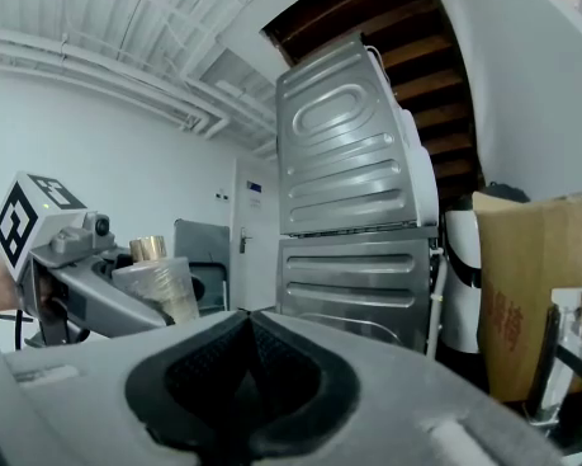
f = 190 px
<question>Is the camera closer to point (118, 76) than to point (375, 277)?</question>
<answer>No.</answer>
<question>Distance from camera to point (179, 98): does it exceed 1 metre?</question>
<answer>Yes.</answer>
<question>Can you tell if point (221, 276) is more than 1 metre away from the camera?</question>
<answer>Yes.</answer>
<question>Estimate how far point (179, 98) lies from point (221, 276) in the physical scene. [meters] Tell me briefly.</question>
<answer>Roughly 1.94 metres.</answer>
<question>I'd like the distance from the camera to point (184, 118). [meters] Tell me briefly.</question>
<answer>1.74 metres from the camera.</answer>
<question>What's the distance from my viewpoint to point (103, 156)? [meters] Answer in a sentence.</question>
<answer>It's 1.17 metres away.</answer>
